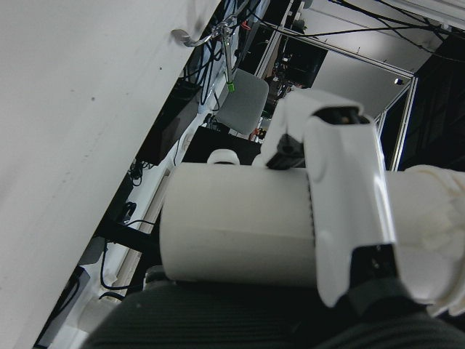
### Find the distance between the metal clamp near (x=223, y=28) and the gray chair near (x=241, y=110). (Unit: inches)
The distance is about 59.3 inches.

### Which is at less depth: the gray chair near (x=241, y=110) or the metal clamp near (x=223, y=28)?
The metal clamp sits closer.

